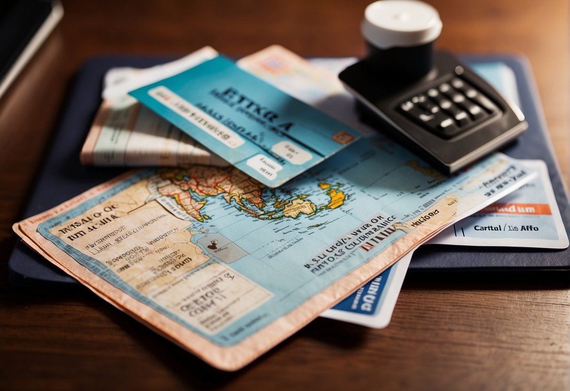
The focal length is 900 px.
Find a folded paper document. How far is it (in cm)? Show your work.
Position in the image: (257, 238)
Opposite edges: (46, 258), (529, 178)
Span in pixels = √((529 − 46)² + (258 − 178)²) = 490 px
Physical span ≈ 28.7 cm
Depth = focal length × physical span / span in pixels = 900 × 28.7 / 490 = 52.7 cm
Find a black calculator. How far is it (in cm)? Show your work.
Position in the image: (436, 111)
Opposite edges: (340, 78), (521, 133)
Span in pixels = √((521 − 340)² + (133 − 78)²) = 189 px
Physical span ≈ 12.2 cm
Depth = focal length × physical span / span in pixels = 900 × 12.2 / 189 = 58.1 cm
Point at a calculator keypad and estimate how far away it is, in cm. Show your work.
Position in the image: (449, 107)
Opposite edges: (400, 110), (495, 105)
Span in pixels = √((495 − 400)² + (110 − 105)²) = 95 px
Physical span ≈ 6.2 cm
Depth = focal length × physical span / span in pixels = 900 × 6.2 / 95 = 58.7 cm
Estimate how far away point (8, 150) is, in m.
0.619
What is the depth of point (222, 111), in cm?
59.8
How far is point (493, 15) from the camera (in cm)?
77.3
